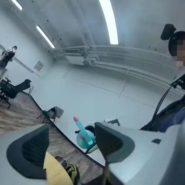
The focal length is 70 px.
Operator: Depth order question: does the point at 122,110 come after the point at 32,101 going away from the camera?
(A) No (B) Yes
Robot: (A)
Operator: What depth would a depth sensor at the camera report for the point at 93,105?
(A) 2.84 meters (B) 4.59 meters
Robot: (A)
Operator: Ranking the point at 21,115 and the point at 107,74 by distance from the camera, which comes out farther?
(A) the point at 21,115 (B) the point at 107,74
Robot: (B)
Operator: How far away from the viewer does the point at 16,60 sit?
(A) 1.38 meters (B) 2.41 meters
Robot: (B)
